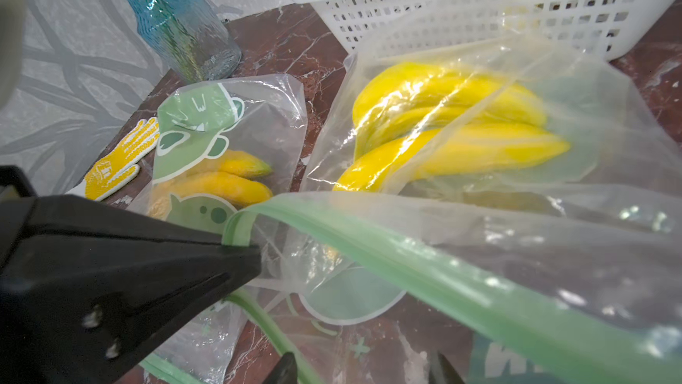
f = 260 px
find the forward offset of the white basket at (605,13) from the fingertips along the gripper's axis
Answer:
Approx. 16.9 centimetres
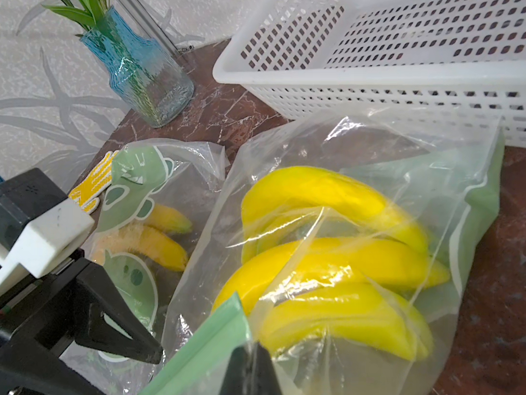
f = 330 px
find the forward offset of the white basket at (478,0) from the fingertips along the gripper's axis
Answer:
Approx. 31.2 centimetres
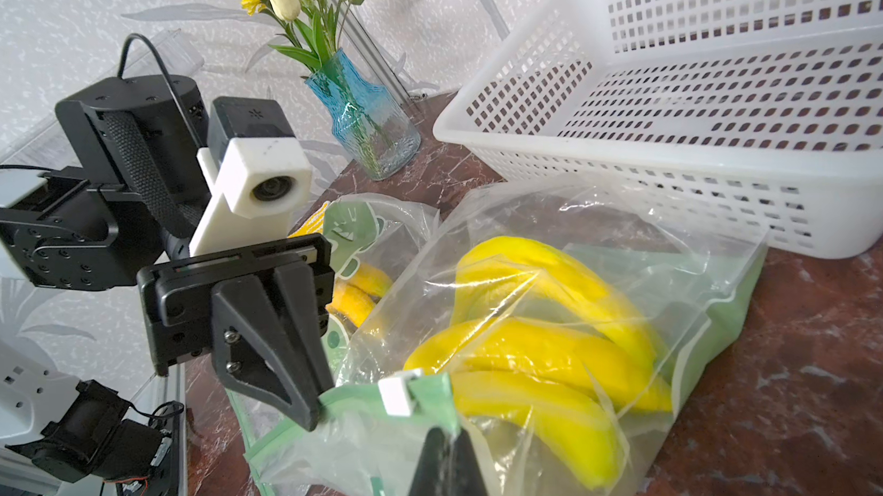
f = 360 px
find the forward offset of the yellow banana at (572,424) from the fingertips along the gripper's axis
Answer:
Approx. 5.1 centimetres
